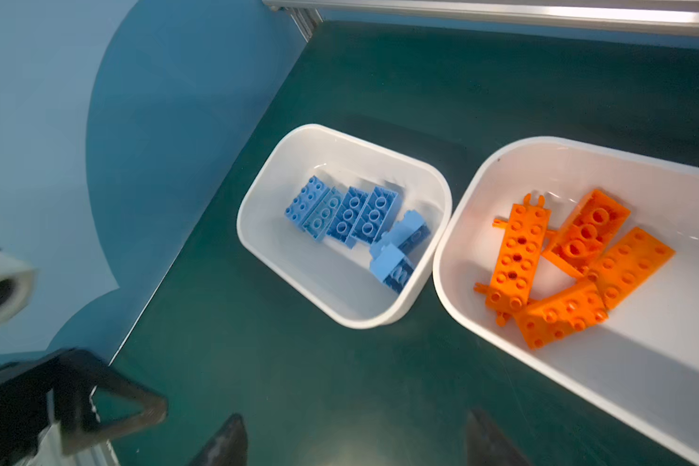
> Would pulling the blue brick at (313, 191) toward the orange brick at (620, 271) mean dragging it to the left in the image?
No
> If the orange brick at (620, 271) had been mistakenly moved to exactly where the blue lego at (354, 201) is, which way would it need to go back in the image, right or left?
Right
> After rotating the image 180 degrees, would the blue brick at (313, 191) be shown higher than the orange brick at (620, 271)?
No
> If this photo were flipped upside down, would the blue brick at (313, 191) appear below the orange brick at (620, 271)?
Yes
